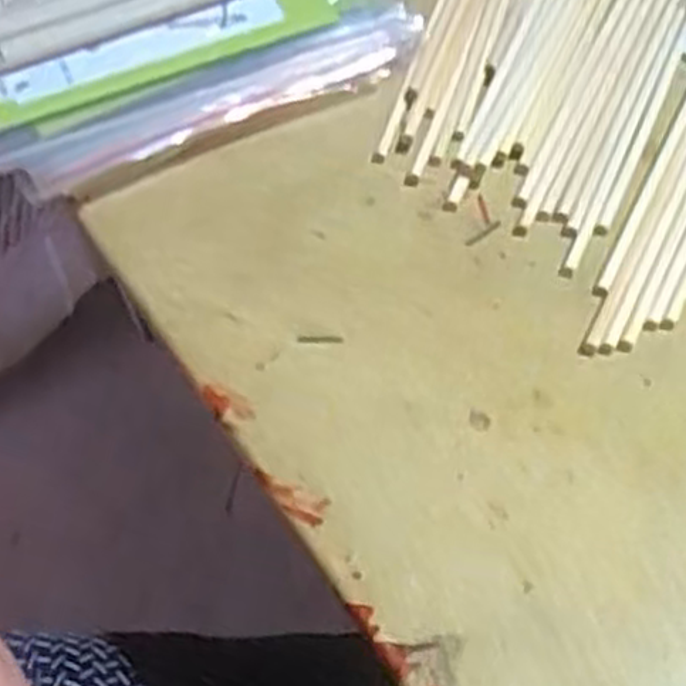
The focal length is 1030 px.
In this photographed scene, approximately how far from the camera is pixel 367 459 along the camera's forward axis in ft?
1.056

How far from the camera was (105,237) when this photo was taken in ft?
1.289

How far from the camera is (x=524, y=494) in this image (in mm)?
310

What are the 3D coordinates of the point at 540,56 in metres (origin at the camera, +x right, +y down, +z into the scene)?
(0.080, -0.115, 0.422)

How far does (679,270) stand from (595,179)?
52 mm

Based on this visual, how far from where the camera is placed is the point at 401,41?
43.2cm

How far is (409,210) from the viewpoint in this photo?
38.8 centimetres

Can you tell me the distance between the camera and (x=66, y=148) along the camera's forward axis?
15.64 inches

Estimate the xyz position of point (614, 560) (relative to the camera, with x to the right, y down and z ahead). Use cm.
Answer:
(8.0, 6.4, 29.4)

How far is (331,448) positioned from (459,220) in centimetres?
10.6

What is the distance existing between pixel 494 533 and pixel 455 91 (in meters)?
0.191

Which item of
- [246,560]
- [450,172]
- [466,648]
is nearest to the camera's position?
[466,648]

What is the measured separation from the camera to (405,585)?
29.5 centimetres

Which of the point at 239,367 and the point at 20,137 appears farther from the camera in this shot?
the point at 20,137

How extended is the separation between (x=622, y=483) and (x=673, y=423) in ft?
0.094

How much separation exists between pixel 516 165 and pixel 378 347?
0.096 m

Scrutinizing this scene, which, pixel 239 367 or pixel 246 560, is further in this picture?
pixel 246 560

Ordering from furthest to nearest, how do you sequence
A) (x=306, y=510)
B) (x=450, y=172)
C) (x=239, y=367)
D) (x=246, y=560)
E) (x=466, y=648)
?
(x=246, y=560)
(x=450, y=172)
(x=239, y=367)
(x=306, y=510)
(x=466, y=648)

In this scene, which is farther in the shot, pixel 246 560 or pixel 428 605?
pixel 246 560

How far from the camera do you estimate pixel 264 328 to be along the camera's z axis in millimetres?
357

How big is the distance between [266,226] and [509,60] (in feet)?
0.398

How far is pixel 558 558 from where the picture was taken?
0.296m

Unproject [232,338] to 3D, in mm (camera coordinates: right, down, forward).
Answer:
(-37, -1, 355)
